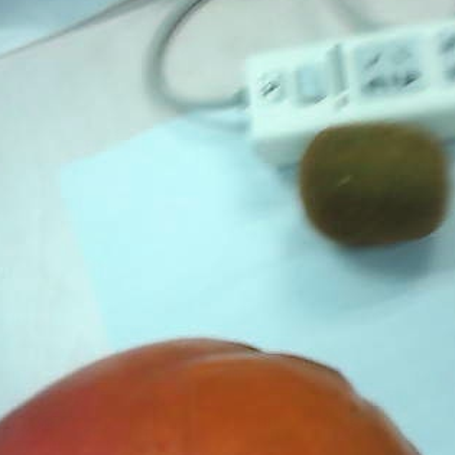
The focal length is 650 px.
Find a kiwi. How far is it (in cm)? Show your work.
Position in the image: (373, 178)
Edge pixels: (301, 188), (448, 180)
Size in the image = sqrt((448 - 301)**2 + (188 - 180)**2) = 147 px
Real size ~ 6.6 cm
Depth = focal length * real size / size in the image = 650 * 6.6 / 147 = 29.2 cm
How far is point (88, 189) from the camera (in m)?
0.376
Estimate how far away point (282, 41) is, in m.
0.393
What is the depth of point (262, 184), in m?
0.356
